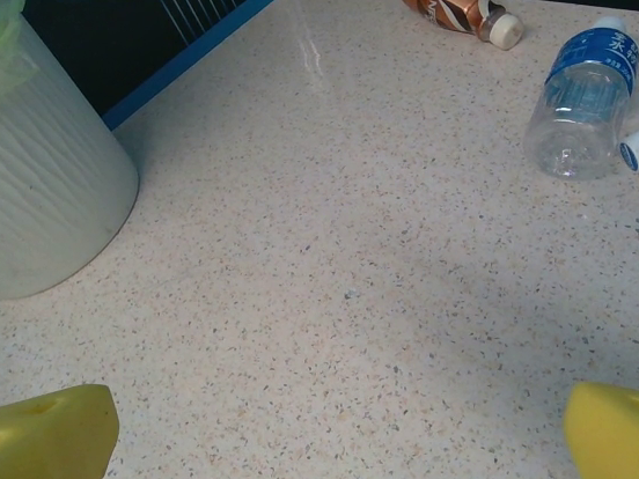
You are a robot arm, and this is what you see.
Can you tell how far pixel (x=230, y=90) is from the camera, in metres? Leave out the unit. 0.597
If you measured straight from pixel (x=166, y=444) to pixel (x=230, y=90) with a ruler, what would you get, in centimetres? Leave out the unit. 43.5
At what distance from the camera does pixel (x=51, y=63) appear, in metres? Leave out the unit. 0.429
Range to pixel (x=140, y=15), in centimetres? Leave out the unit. 66.4
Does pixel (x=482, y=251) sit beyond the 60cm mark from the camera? nope
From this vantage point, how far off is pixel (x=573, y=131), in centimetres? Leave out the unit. 33.6
